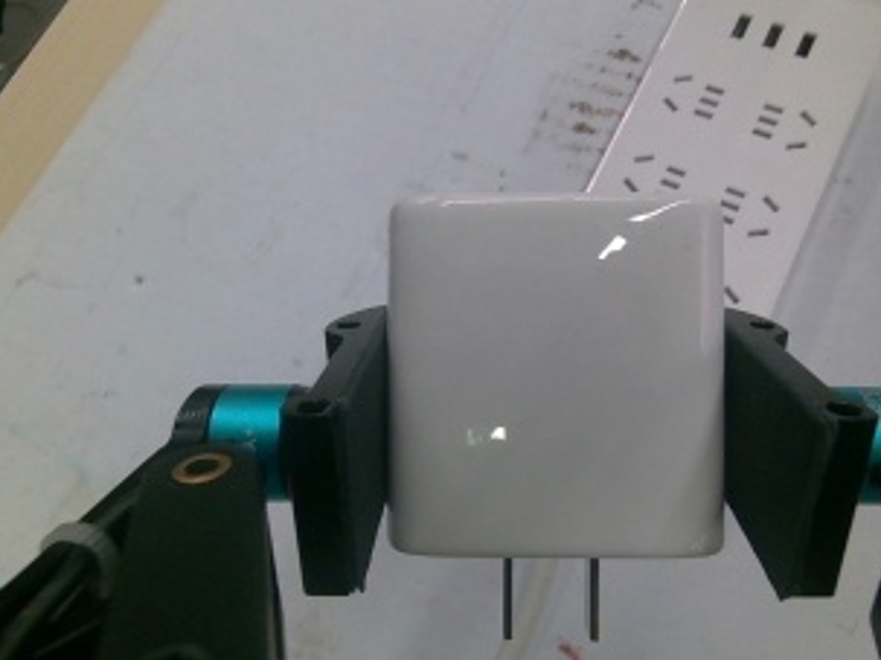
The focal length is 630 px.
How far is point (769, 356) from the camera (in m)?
0.088
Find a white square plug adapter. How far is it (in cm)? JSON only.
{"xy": [553, 376], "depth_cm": 9.0}
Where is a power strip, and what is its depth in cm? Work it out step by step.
Position in the image: (745, 123)
Opposite edges: (647, 77), (834, 170)
Size in the image = sqrt((834 - 647)^2 + (170 - 77)^2) = 209 px
Actual size: about 8.6 cm
Distance = focal length * actual size / size in the image = 630 * 8.6 / 209 = 25.9 cm
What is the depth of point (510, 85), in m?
0.314
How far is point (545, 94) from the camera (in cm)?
31.0
